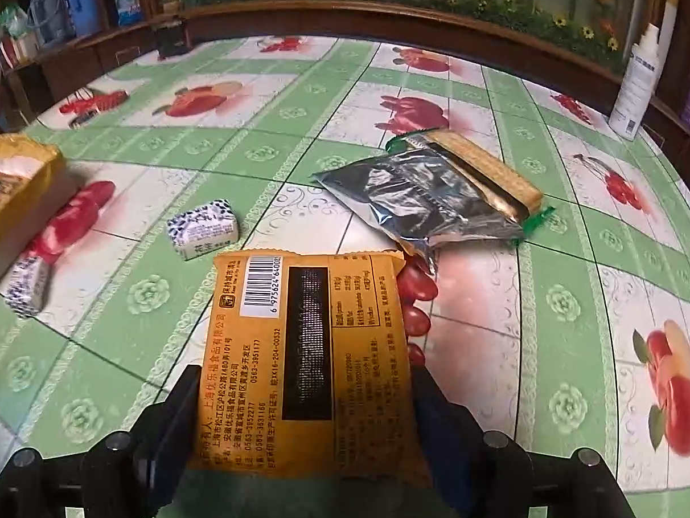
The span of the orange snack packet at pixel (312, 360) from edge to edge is 6.7 centimeters.
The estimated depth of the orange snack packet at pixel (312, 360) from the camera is 11.0 centimeters.
